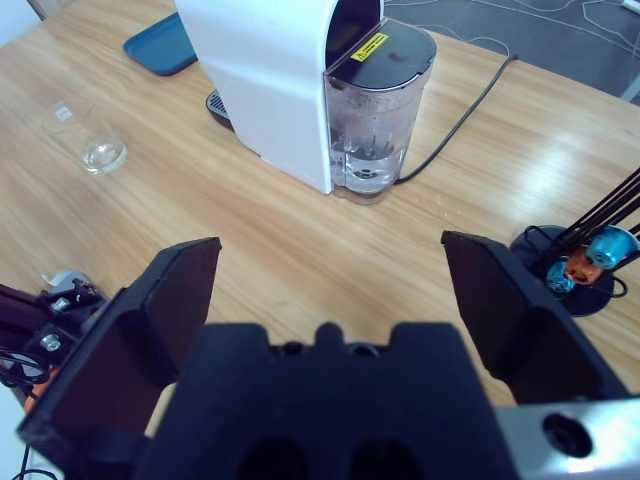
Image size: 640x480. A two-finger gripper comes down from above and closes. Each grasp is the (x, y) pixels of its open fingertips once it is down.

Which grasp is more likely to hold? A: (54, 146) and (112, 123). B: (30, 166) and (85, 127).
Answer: A

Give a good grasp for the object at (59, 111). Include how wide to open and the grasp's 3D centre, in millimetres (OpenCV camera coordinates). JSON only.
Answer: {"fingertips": [[55, 151], [110, 115]], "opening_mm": 90, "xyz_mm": [-358, -177, 427]}

